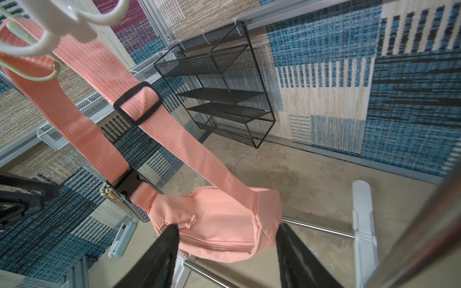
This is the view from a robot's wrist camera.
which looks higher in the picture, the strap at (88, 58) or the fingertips the strap at (88, 58)
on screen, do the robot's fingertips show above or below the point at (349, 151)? below
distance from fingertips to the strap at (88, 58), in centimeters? 18.5 centimeters
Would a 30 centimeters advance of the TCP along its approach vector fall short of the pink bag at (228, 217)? no
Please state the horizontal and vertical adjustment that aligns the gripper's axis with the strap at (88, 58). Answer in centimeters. left 12.9 centimeters, up 8.6 centimeters
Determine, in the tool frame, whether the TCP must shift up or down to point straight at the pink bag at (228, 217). down
